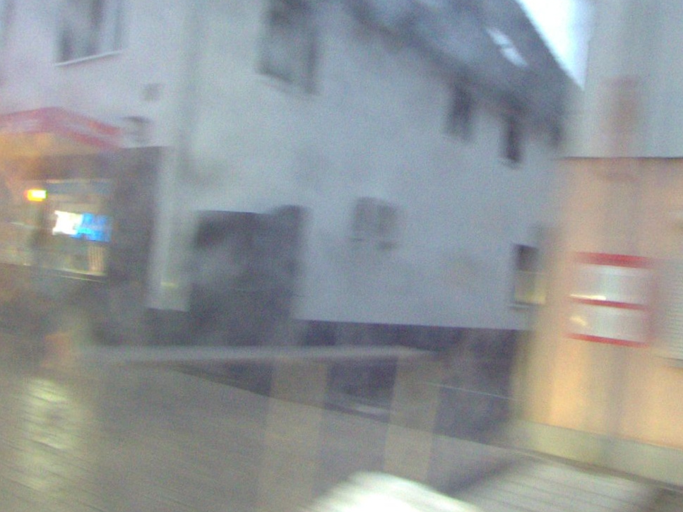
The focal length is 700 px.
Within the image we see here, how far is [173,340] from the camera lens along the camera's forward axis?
9100 mm

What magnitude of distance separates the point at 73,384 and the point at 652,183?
608 cm

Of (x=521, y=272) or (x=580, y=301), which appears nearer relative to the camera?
(x=580, y=301)

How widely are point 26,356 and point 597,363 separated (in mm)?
6650

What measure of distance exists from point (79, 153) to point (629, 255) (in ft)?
25.0

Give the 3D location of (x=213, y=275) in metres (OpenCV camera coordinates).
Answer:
(-1.65, 0.25, 9.19)

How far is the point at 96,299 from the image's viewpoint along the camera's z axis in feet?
31.5

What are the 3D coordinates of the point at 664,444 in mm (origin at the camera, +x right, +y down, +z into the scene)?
(2836, 1591, 5850)

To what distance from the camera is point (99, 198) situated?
9.97 metres

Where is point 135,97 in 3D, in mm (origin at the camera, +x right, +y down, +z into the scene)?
(-2667, -1982, 9461)

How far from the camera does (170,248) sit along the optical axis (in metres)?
9.02

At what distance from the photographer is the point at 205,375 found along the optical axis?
8.95m

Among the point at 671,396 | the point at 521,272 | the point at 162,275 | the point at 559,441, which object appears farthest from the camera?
the point at 521,272

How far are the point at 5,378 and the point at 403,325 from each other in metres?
7.16

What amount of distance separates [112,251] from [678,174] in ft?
23.0

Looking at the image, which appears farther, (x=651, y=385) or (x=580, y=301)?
(x=580, y=301)

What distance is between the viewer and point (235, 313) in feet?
29.2

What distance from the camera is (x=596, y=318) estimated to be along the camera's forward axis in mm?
5898

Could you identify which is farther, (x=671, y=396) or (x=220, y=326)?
(x=220, y=326)

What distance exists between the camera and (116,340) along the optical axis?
9287 millimetres

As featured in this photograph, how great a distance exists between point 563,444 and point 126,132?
22.0 feet

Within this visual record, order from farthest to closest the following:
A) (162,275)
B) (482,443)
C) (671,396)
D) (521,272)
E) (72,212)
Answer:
(521,272) > (482,443) > (72,212) > (162,275) > (671,396)

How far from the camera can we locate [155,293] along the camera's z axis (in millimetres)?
8878
